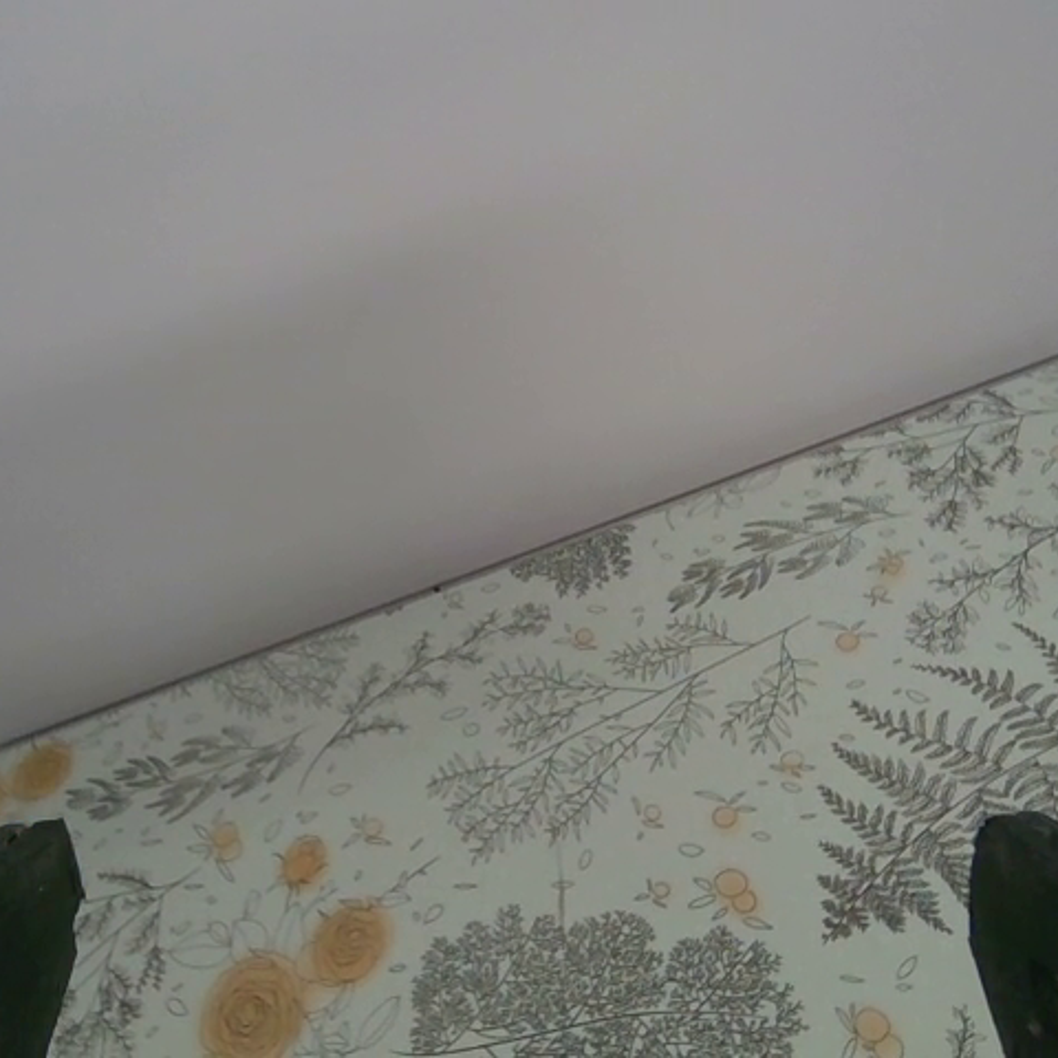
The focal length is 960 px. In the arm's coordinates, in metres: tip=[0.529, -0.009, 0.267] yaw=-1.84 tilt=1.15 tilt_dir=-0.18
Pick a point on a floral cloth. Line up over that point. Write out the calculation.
Floral cloth: pixel (563, 816)
Where the gripper would land: below the picture
Offset right in the picture ≈ -0.034 m
Offset up in the picture ≈ 0.117 m
Picture right, in the arm's axes = (cos(yaw), sin(yaw)) = (cos(-1.84), sin(-1.84)) = (-0.266, -0.964)
Picture up, in the arm's axes = (-sin(yaw), cos(yaw)) = (0.964, -0.266)
Move = offset right · picture right + offset up · picture up = -0.034 · (-0.266, -0.964) + 0.117 · (0.964, -0.266) = (0.122, 0.002) m
Goal = tip + move = (0.529, -0.009) + (0.122, 0.002) = (0.651, -0.007) m
Distance to move = √(0.122² + 0.002²) = 0.122 m
Already lined up (within 0.02 m)? 0.122 ≥ 0.02, so no
